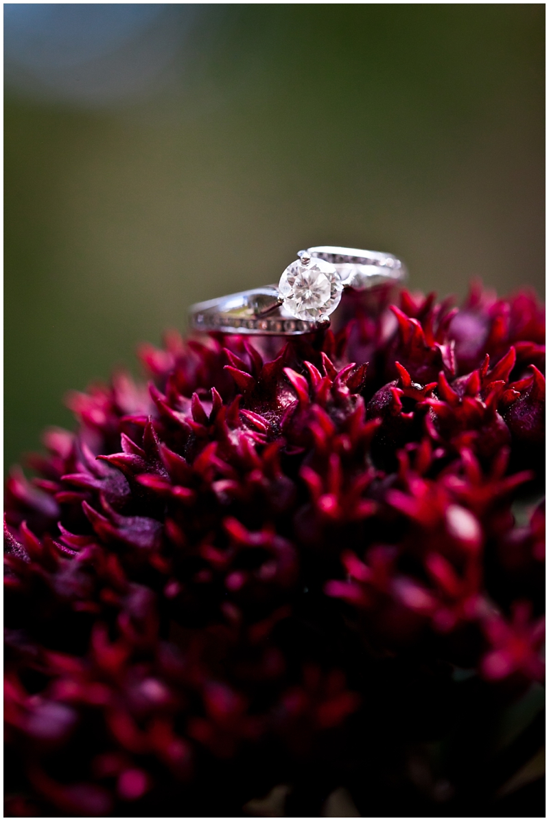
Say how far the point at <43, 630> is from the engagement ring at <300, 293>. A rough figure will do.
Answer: Looks like 4 cm.
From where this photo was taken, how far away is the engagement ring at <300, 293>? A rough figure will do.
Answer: 9 cm, roughly.
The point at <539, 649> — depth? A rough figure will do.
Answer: Roughly 7 cm from the viewpoint.
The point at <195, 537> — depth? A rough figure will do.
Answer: 8 cm, roughly.
